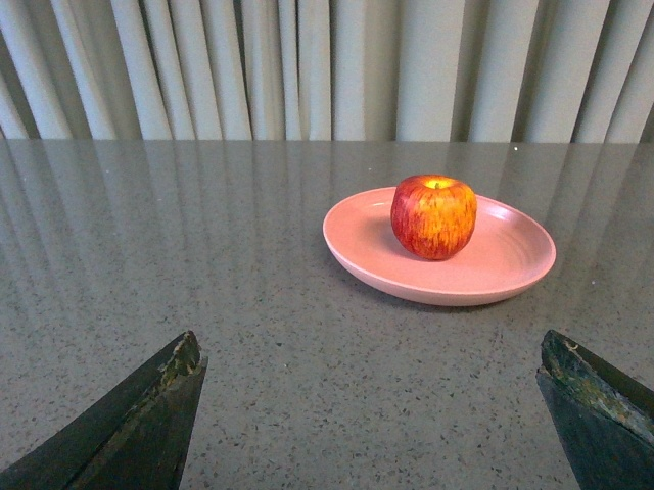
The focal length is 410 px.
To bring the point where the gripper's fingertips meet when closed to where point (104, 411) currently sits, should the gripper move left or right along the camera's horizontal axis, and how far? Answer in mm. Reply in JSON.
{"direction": "left", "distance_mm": 48}

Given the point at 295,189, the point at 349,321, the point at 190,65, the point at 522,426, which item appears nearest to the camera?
the point at 522,426

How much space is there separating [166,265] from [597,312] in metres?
0.35

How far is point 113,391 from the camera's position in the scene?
0.08 m

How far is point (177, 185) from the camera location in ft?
1.74

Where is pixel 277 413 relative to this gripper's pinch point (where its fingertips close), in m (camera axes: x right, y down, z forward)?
(-0.035, 0.067, 0.118)

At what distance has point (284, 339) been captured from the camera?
0.27 meters

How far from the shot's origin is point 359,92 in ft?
2.20

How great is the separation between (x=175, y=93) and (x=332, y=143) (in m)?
0.28

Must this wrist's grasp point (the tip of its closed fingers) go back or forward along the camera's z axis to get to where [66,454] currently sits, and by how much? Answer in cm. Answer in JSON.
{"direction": "back", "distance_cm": 3.9}

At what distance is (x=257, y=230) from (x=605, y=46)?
63.1 cm

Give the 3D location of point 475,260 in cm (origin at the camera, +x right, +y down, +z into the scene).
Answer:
(12.9, 0.9, 35.2)

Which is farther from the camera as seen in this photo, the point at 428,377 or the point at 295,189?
the point at 295,189

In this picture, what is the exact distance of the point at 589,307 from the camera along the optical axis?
0.997ft

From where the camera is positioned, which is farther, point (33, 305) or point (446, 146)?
point (446, 146)

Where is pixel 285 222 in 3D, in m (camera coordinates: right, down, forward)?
(-0.043, -0.030, 0.431)

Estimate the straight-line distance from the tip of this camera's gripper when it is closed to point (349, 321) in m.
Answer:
0.19

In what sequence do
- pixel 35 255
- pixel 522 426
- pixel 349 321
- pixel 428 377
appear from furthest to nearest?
pixel 35 255 > pixel 349 321 > pixel 428 377 > pixel 522 426

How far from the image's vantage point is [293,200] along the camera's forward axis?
0.48 metres

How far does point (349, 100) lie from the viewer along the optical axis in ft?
2.22

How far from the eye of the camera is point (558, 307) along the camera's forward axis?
0.30 m

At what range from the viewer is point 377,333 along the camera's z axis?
27.7 cm

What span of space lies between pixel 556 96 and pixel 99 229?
0.71 metres

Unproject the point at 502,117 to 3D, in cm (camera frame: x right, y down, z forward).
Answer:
(30.1, -22.8, 69.5)

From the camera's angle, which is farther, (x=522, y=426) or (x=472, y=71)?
(x=472, y=71)

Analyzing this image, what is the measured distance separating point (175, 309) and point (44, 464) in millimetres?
249

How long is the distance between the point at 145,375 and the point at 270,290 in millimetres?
242
